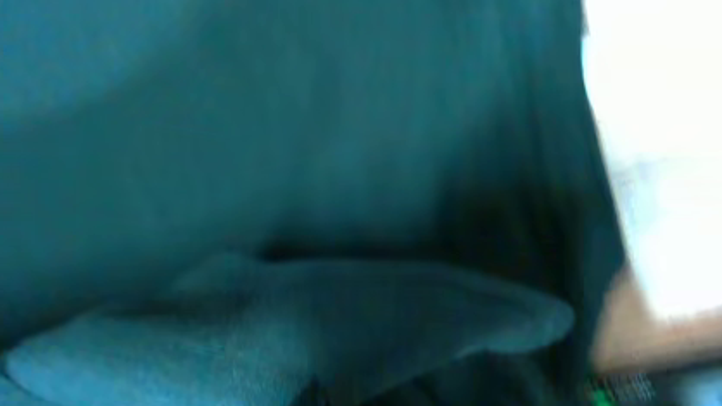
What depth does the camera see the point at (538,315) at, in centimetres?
Approx. 24.4 cm.
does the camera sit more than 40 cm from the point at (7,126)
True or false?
False.
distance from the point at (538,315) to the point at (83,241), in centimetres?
Approx. 23.6 cm.
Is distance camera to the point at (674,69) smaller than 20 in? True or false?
True.
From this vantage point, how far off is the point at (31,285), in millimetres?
Approx. 308 mm.
